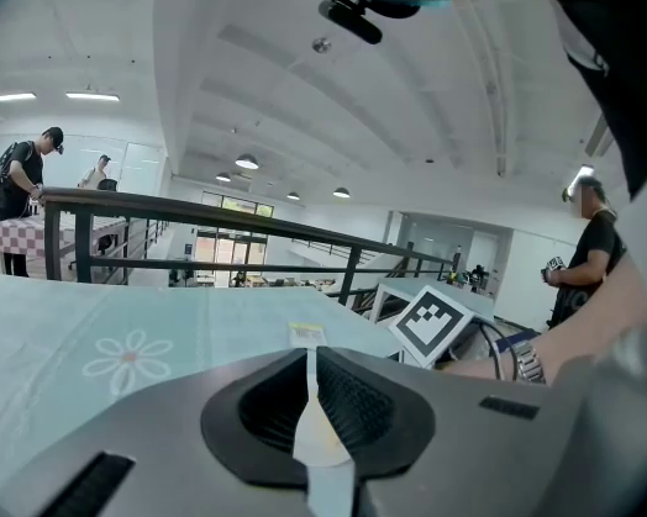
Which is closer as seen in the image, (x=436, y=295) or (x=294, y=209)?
(x=436, y=295)

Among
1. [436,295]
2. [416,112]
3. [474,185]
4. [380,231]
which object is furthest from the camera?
[380,231]

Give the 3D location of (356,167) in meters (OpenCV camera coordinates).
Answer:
(1.125, -3.076, 5.861)

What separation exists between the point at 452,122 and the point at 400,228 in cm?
350.8

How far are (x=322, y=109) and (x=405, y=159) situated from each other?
9.114 ft

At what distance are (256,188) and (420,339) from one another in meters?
6.784

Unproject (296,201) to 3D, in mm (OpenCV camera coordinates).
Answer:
(-969, -2111, 6637)

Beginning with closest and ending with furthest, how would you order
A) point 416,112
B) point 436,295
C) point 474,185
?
point 436,295
point 416,112
point 474,185

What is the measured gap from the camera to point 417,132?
11.302 feet

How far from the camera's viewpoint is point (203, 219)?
60.9 centimetres

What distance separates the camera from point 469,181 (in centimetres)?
415.3

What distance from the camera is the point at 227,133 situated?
165.20 inches

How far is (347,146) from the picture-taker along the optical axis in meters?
4.654

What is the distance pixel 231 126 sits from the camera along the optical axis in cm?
386.8

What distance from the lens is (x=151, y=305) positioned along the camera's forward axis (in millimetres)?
337

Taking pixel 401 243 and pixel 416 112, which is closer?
pixel 416 112

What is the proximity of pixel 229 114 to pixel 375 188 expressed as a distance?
4649 mm

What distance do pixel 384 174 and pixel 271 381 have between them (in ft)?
20.945

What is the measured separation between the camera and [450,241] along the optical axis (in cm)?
531.8

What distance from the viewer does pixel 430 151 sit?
156.95 inches

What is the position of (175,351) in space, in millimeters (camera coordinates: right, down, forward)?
(-256, 164, 248)

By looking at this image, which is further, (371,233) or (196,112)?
(371,233)

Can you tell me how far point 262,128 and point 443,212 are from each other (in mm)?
5387
